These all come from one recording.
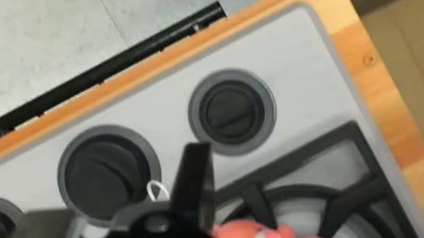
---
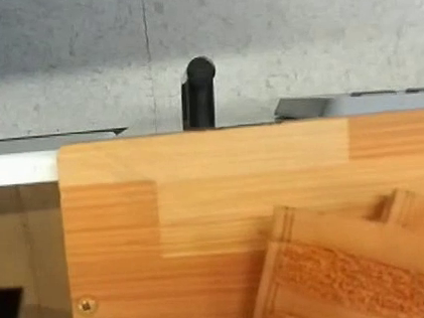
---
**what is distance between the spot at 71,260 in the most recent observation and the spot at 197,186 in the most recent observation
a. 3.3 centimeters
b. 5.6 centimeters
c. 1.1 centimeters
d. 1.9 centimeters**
b.

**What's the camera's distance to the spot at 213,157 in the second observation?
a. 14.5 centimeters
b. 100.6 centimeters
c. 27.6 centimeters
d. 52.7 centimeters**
c.

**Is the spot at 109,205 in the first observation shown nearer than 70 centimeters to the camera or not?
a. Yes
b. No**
a.

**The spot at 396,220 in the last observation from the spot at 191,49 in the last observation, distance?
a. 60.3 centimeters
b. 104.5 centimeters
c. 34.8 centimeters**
a.

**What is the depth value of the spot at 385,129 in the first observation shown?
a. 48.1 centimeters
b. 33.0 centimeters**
b.

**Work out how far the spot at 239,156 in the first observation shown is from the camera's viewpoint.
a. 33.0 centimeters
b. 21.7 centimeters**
a.

